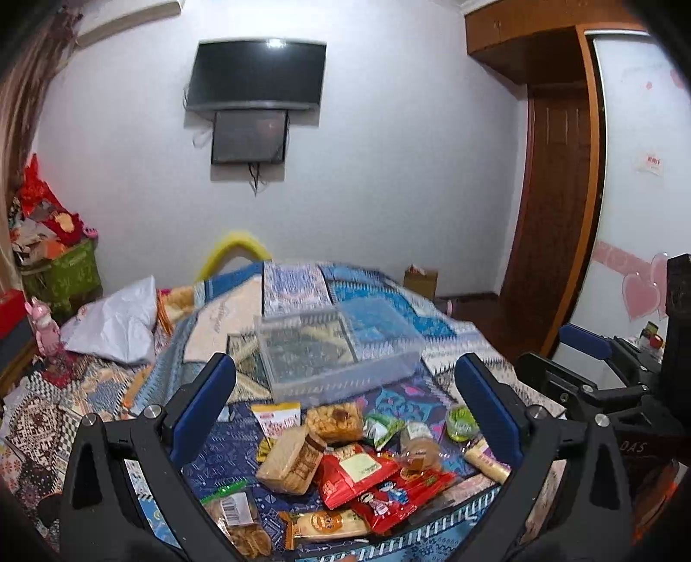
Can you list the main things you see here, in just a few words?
Snack packages, clear plastic container, patterned bedding, wall screens, robot grippers, wooden door, pink toy

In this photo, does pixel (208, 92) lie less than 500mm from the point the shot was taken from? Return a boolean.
false

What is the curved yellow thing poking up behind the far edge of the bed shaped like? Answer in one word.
Arch

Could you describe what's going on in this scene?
Two dark robotic grippers with blue pads reach over a bed covered in colorful patterned fabric, where assorted packaged snacks are gathered in front of a clear plastic container. Two dark screens hang on the pale wall beyond, one above the other. A pile of bags and other belongings sits on the left, and a wooden door and a white panel with pink hearts are on the right.

